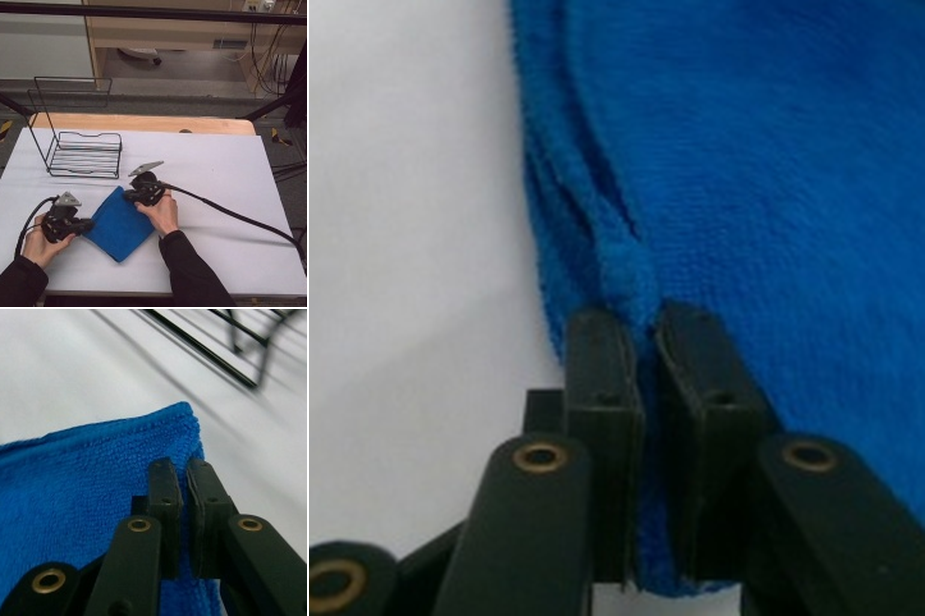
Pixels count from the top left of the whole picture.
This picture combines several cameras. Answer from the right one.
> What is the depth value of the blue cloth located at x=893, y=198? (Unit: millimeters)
131
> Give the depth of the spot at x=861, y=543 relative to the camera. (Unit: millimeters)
58
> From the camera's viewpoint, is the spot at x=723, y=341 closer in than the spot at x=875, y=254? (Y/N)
Y.
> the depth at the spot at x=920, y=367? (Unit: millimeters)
113
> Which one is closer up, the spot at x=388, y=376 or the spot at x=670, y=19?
spot at x=388, y=376
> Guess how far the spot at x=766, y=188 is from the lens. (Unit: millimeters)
124
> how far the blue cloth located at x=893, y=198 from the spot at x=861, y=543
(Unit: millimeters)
90
